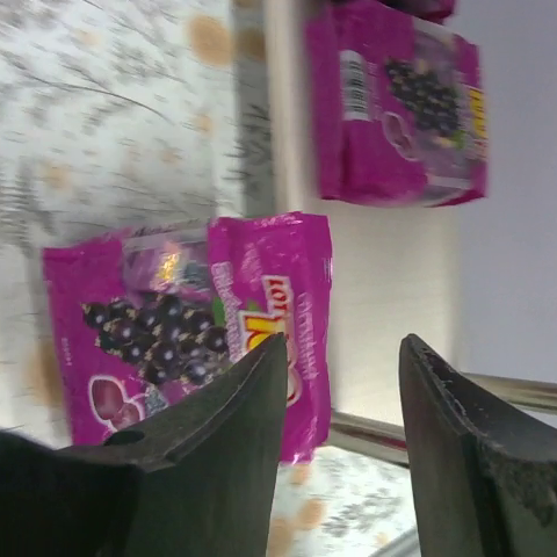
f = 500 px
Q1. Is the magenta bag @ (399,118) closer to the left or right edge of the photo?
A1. right

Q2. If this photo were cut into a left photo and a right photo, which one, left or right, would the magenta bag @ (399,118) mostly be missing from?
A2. left

